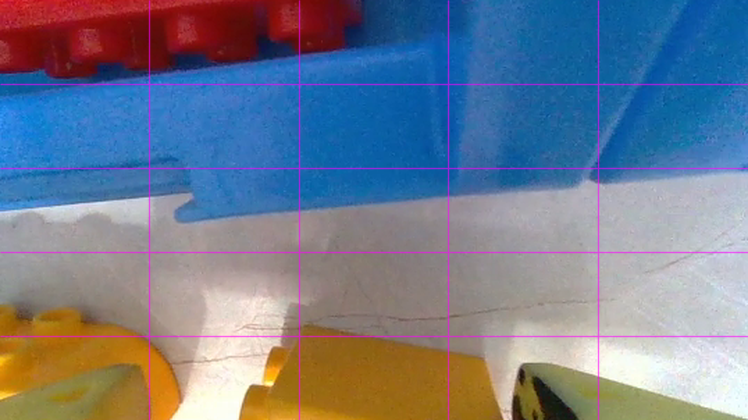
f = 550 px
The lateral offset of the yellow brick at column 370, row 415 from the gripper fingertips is 0.6 cm to the right.
